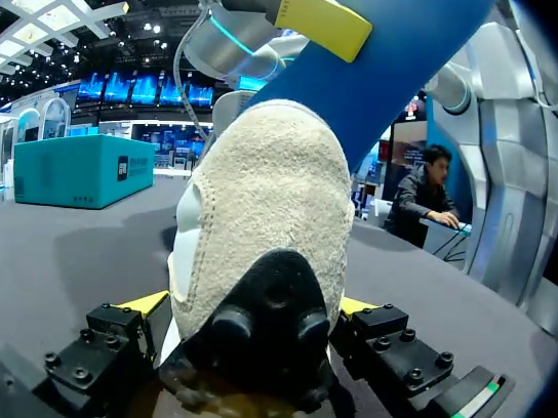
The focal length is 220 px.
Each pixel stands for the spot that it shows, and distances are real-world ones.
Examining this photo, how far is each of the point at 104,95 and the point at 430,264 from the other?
701.8 cm

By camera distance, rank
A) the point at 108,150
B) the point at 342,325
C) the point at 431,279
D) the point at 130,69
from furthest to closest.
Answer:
the point at 130,69, the point at 108,150, the point at 431,279, the point at 342,325

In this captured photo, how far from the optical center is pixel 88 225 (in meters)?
0.22

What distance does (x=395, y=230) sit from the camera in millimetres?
1411

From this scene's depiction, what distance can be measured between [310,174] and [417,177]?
5.223 ft

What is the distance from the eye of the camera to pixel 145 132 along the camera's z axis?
461.2cm

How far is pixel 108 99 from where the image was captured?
401.8cm

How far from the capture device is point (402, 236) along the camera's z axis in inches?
53.05

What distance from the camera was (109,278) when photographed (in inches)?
5.30

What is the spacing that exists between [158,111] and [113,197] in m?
5.68

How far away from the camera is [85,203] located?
0.28m

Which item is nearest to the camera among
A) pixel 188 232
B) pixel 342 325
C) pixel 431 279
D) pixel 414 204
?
pixel 188 232

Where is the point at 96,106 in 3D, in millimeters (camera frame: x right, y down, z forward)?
(-4947, -3010, 3928)

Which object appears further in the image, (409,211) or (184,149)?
(184,149)

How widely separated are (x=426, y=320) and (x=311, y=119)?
195 millimetres

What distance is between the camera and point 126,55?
3.79m

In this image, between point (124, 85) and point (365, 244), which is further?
point (124, 85)

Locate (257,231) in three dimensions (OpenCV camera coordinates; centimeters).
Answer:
(-0.5, 0.5, 4.9)

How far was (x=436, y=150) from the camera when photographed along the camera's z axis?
1.16 m

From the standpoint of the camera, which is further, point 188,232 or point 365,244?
point 365,244

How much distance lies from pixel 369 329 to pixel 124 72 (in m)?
6.92

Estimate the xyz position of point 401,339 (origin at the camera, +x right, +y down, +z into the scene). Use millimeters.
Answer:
(45, 45, 58)

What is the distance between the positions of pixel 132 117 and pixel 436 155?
6.24m
